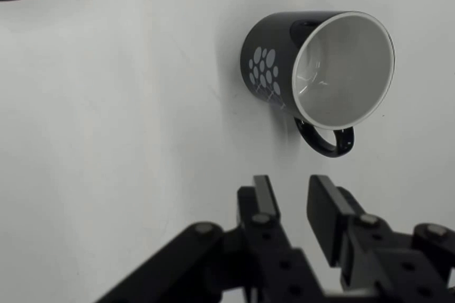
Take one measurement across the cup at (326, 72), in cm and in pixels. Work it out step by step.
True span ~ 12.1 cm
Edge pixels: (253, 26), (378, 105)
Span in the image = sqrt((378 - 253)**2 + (105 - 26)**2) = 148 px
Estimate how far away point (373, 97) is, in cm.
28.9
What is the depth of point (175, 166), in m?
0.362
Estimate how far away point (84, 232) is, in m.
0.356
